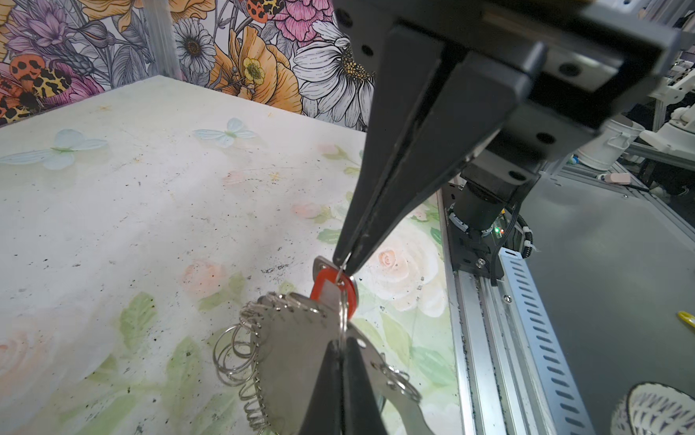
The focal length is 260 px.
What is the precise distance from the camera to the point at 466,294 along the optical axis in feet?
1.150

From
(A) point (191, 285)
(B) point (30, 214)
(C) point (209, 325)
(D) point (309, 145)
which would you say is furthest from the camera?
(D) point (309, 145)

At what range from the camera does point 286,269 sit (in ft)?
1.054

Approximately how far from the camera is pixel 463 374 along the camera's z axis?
0.915 feet

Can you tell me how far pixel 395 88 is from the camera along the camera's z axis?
0.270 ft

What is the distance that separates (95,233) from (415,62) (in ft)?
1.286

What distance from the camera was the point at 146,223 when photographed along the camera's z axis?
32.8 cm

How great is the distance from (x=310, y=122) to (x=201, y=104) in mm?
243

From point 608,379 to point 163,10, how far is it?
1028 millimetres

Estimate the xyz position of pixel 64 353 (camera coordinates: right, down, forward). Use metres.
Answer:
(-0.236, 0.105, 0.223)

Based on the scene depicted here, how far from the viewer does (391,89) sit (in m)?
0.083

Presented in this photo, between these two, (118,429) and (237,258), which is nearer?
(118,429)

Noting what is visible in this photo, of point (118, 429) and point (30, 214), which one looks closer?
point (118, 429)

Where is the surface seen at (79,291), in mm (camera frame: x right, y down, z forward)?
(-261, 67, 258)

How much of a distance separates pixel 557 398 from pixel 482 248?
0.173 m

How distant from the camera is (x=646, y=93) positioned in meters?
0.074

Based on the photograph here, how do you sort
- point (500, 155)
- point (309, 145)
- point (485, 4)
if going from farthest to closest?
1. point (309, 145)
2. point (500, 155)
3. point (485, 4)

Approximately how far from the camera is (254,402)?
224 mm

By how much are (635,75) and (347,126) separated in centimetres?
67.7

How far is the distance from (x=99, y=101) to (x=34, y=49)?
0.105 metres

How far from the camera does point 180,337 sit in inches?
9.78

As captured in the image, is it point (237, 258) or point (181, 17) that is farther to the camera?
point (181, 17)

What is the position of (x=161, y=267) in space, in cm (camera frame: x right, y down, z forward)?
(-20.5, 5.0, 29.3)
